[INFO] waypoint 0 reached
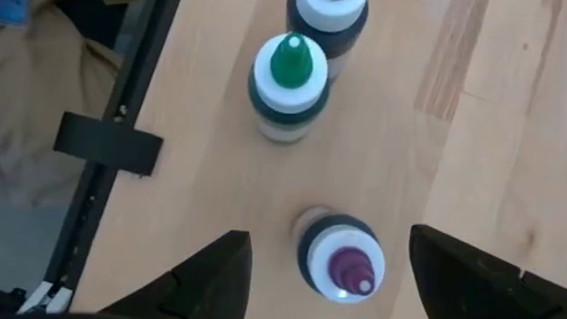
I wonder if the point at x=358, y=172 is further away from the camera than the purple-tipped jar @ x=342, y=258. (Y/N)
Y
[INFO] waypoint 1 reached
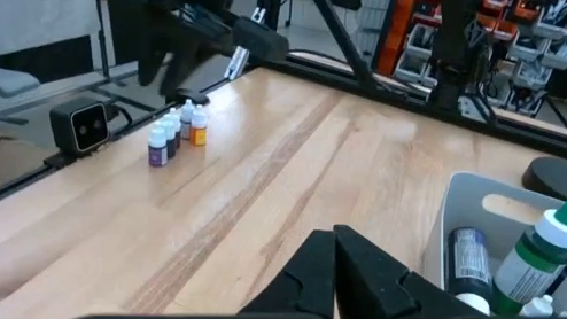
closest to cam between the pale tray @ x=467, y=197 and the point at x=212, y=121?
the pale tray @ x=467, y=197
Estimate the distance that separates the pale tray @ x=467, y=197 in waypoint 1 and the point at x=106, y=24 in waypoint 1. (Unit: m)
2.595 m
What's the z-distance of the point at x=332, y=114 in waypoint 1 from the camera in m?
0.606 m
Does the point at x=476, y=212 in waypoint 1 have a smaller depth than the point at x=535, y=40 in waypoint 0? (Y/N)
N
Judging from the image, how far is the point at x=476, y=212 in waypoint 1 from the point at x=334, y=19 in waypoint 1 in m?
0.452 m
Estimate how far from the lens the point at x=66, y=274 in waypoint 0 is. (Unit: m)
0.217 m
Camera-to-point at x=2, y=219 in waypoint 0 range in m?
0.749 m
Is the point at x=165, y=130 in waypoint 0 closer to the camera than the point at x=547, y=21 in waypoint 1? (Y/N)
Y
